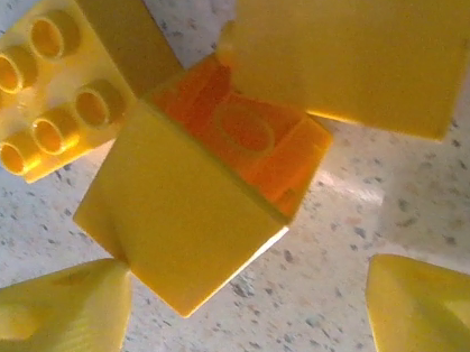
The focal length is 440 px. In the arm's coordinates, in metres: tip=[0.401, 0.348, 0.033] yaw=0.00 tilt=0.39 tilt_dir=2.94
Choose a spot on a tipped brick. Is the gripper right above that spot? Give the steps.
Tipped brick: pixel (182, 221)
Going straight down, the gripper lands at: (276, 222)
Offset right in the picture ≈ -0.010 m
Offset up in the picture ≈ 0.018 m
Picture right, in the arm's axes = (cos(yaw), sin(yaw)) = (cos(0.00), sin(0.00)) = (1.000, 0.000)
Picture up, in the arm's axes = (-sin(yaw), cos(yaw)) = (0.000, 1.000)
Move = offset right * picture right + offset up * picture up = -0.010 * (1.000, 0.000) + 0.018 * (0.000, 1.000) = (-0.010, 0.018) m
Goal = tip + move = (0.401, 0.348) + (-0.010, 0.018) = (0.391, 0.366) m
Length of the move = sqrt((-0.010)^2 + 0.018^2) = 0.021 m
Lined up (within 0.02 m)? 0.021 >= 0.02, so no
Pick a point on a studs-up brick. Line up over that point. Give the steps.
Studs-up brick: pixel (60, 81)
Going straight down, the gripper lands at: (276, 222)
Offset right in the picture ≈ -0.042 m
Offset up in the picture ≈ 0.039 m
Picture right, in the arm's axes = (cos(yaw), sin(yaw)) = (cos(0.00), sin(0.00)) = (1.000, 0.000)
Picture up, in the arm's axes = (-sin(yaw), cos(yaw)) = (0.000, 1.000)
Move = offset right * picture right + offset up * picture up = -0.042 * (1.000, 0.000) + 0.039 * (0.000, 1.000) = (-0.042, 0.039) m
Goal = tip + move = (0.401, 0.348) + (-0.042, 0.039) = (0.359, 0.387) m
Length of the move = sqrt((-0.042)^2 + 0.039^2) = 0.057 m
Already lined up (within 0.02 m)? 0.057 >= 0.02, so no
